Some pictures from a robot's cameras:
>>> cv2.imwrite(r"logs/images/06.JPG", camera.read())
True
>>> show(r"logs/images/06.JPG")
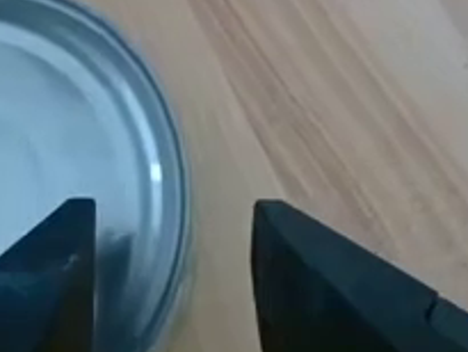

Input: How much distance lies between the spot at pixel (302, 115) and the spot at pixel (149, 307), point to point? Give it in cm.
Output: Roughly 5.9 cm
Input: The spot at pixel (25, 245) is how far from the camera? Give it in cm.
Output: Roughly 8.4 cm
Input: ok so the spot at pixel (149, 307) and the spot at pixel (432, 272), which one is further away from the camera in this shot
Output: The spot at pixel (432, 272)
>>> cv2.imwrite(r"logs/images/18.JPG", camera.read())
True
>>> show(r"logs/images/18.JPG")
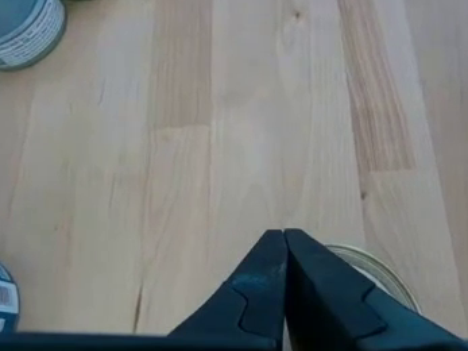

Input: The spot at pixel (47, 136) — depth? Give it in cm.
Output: Roughly 31.6 cm
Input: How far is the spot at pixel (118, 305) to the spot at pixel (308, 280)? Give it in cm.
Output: Roughly 21.2 cm
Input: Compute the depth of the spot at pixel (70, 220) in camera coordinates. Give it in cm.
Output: Roughly 28.8 cm
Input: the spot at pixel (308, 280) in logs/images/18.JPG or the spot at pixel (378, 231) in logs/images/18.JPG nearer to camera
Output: The spot at pixel (308, 280) in logs/images/18.JPG
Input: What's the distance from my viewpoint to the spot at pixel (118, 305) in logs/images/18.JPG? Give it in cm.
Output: Roughly 26.3 cm
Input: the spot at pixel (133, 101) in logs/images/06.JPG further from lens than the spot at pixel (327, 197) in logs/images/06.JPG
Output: Nope
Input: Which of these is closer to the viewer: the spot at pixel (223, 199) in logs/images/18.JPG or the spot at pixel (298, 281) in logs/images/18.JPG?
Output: The spot at pixel (298, 281) in logs/images/18.JPG
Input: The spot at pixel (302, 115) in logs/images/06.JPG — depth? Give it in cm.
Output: Roughly 15.1 cm
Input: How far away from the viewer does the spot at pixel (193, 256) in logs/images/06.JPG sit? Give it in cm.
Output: Roughly 14.5 cm
